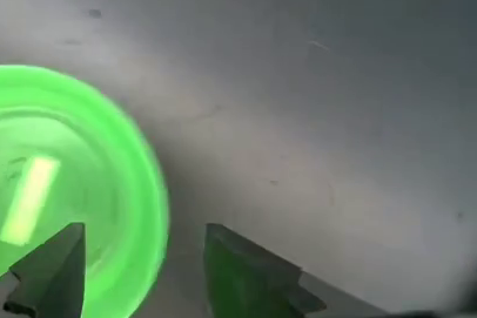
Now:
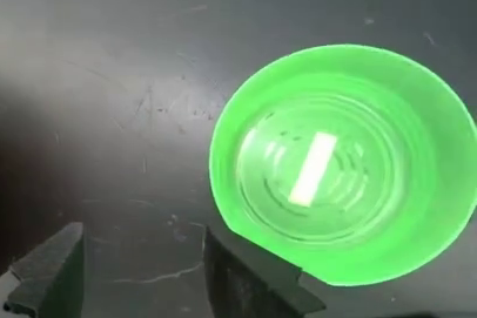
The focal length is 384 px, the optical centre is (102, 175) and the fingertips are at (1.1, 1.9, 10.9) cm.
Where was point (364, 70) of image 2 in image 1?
[53, 87]
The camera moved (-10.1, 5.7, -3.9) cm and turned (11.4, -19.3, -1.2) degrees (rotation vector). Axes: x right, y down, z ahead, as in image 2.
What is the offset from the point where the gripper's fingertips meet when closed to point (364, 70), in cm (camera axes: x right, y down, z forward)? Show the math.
In image 1: (53, 87)
Lens distortion: small
With the camera's turn undone = (53, 87) rotated by (-11.4, 19.3, 1.2) degrees = (185, 165)
Shift in x = 185 - 364 = -179 px
Pixels from centre = 185 - 102 = 83 px
Depth = (focal length * move right - pixels from centre * move ahead) / shift = (384 * (-10.1) - 83 * (-3.9)) / (-179) = (-3878.4 - (-323.7)) / (-179) = -3554.7 / (-179) = 19.9 cm
Right of the camera ~ 13.8 cm
Down from the camera ~ -5.5 cm
From the fingertips = (right, down, depth) - fingertips = (13.8, -5.5, 19.9) - (1.1, 1.9, 10.9) = (12.7, -7.4, 9.0) cm
Is that point where the fingertips would close? no
